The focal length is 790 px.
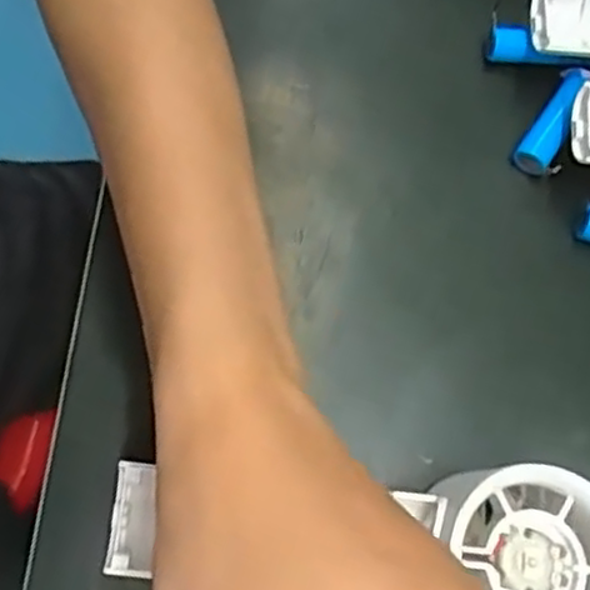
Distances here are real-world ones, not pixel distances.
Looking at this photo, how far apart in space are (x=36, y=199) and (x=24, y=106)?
2.315 feet

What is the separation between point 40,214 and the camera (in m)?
0.499

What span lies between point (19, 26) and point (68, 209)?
68.4cm

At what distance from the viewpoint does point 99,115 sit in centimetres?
25.9

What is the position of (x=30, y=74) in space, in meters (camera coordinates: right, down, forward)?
(-0.382, -0.318, 1.098)

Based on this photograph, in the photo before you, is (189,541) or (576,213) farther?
(576,213)

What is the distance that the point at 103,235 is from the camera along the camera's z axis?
0.979 feet

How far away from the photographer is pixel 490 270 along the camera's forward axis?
13.09 inches

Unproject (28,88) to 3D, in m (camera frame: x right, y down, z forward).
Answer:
(-0.390, -0.302, 1.113)

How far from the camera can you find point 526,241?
334 mm

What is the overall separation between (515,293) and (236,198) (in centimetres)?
15.1

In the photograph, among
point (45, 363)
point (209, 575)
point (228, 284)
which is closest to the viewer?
point (209, 575)

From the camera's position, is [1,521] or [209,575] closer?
[209,575]

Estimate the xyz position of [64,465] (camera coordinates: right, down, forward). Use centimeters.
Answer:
(-8.8, 6.5, 30.3)

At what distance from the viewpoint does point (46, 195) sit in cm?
50.4

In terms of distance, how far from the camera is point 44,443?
596 millimetres

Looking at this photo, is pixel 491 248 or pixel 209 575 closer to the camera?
pixel 209 575

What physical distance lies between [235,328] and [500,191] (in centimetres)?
17.2

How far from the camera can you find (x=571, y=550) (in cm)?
25.7

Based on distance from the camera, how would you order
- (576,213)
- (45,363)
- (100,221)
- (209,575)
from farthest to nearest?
(45,363) → (576,213) → (100,221) → (209,575)

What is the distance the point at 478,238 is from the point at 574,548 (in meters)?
0.126

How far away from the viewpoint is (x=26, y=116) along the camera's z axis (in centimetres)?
113.5
